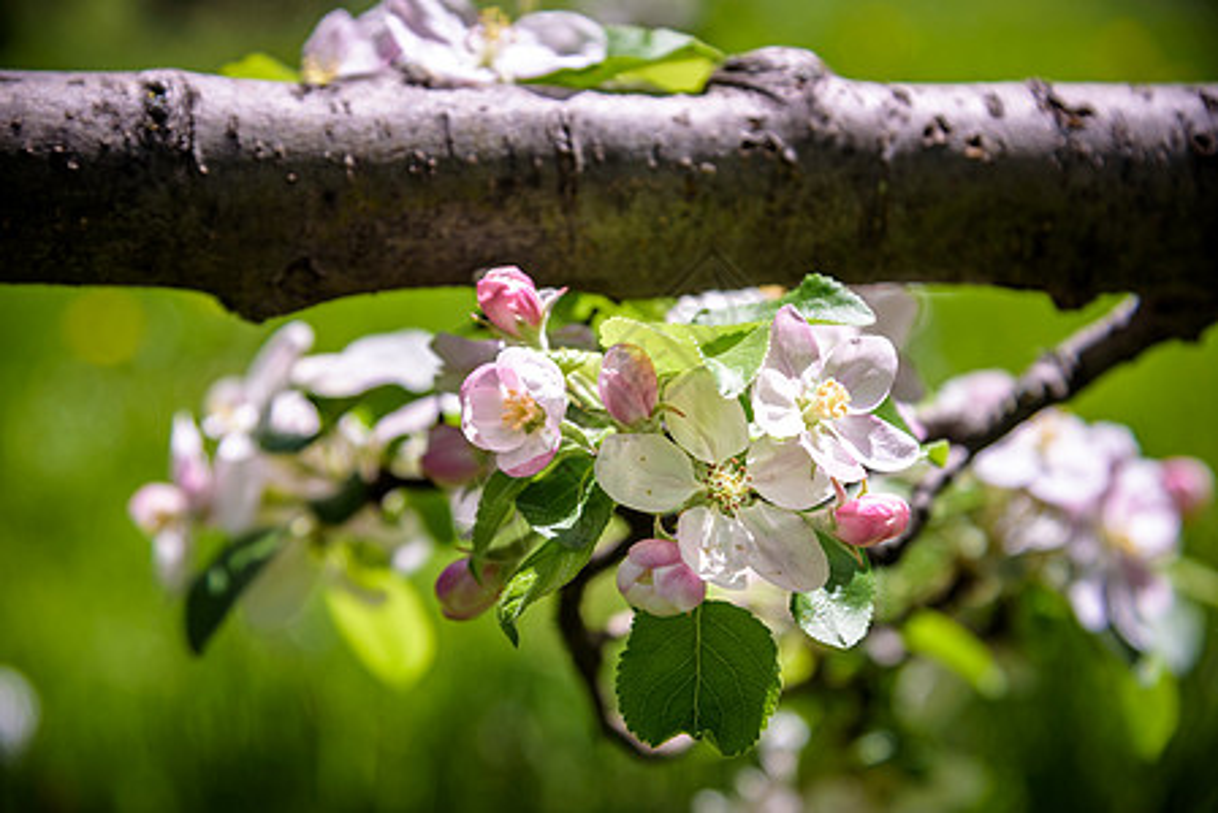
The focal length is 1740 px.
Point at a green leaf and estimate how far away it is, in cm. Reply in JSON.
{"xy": [644, 60], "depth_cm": 37.9}
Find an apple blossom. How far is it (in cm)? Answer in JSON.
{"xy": [722, 489], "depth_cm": 28.8}
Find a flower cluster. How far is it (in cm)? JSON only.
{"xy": [701, 443], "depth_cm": 28.5}
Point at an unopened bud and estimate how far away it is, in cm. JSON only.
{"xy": [660, 578], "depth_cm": 27.7}
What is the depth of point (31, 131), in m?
0.338
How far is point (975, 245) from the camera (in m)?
0.398
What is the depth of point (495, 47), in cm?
38.9
